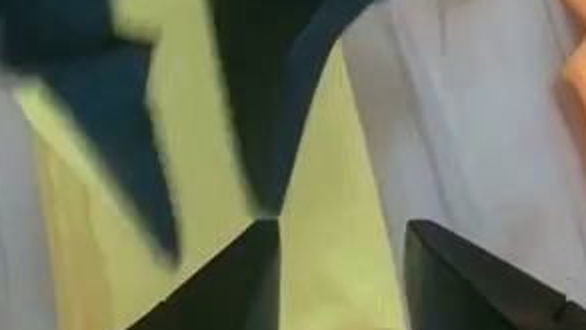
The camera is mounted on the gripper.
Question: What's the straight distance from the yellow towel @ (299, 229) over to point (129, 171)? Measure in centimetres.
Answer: 13 centimetres

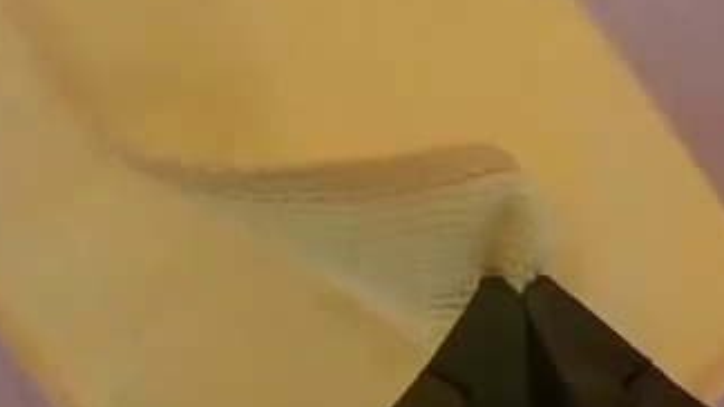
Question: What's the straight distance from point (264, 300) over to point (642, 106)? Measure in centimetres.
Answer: 11 centimetres

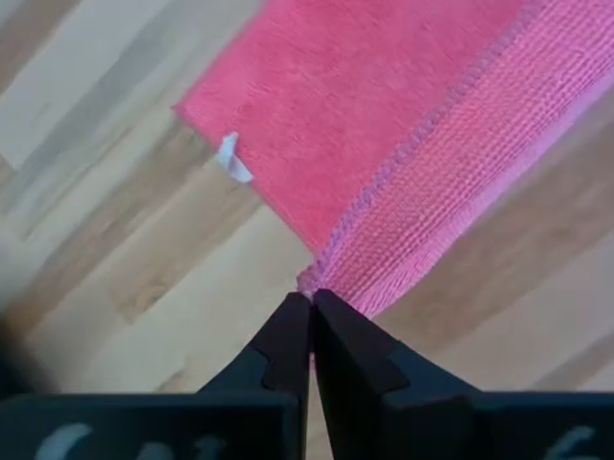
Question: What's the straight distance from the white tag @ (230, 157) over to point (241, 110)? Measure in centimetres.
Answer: 3 centimetres

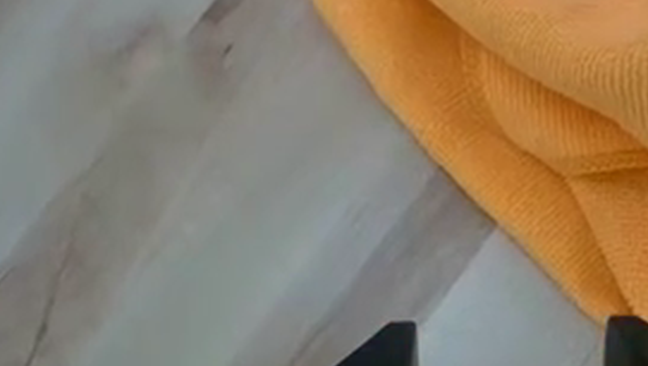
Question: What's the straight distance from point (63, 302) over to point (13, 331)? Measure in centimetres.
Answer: 2 centimetres

